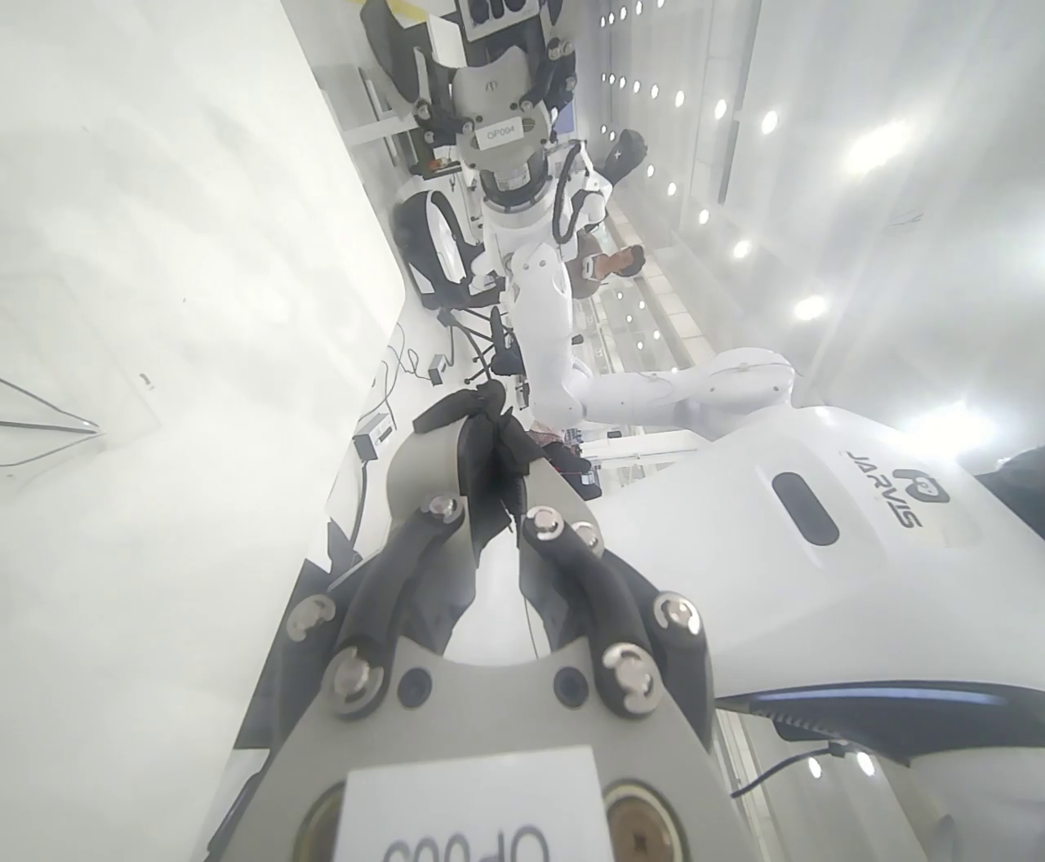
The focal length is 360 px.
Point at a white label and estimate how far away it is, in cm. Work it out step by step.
Pixel: (531, 806)
Edges: (344, 804), (602, 804)
Span in the image = 602 - 344 = 258 px
Physical span ≈ 3.4 cm
Depth = focal length * physical span / span in the image = 360 * 3.4 / 258 = 4.7 cm
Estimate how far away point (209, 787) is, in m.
0.266
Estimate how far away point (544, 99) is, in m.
0.255
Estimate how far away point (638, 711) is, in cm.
5.6
